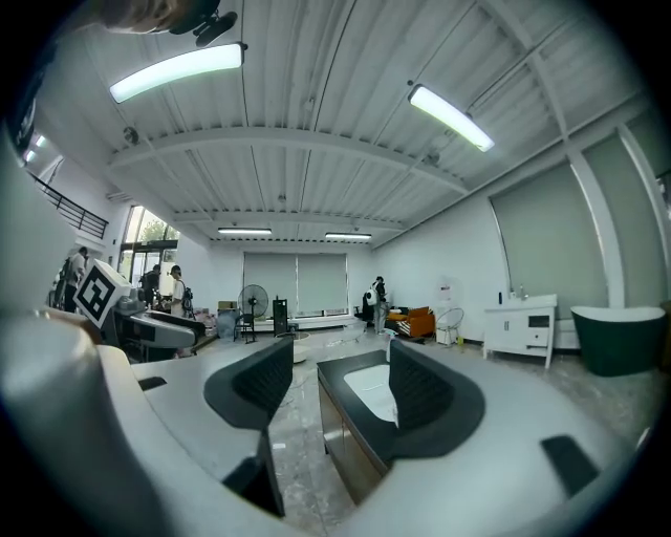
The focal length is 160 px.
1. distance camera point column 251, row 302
3.44 meters.
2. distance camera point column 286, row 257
5.01 meters.
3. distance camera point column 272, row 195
2.51 meters.
